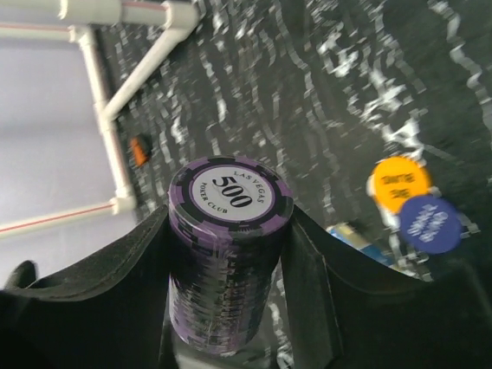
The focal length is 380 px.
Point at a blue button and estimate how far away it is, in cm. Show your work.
Pixel: (430, 221)
Endpoints: (430, 195), (430, 253)
Size in the image = 253 - 195 = 58 px
Real size: about 4.7 cm
Depth = focal length * real size / size in the image = 380 * 4.7 / 58 = 30.8 cm
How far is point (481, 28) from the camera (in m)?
0.249
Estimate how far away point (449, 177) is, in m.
0.280
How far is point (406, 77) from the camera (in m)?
0.294
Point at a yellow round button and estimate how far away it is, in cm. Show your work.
Pixel: (401, 178)
Endpoints: (375, 196), (421, 167)
Size in the image = sqrt((421 - 375)^2 + (196 - 167)^2) = 54 px
Real size: about 4.7 cm
Depth = focal length * real size / size in the image = 380 * 4.7 / 54 = 33.1 cm
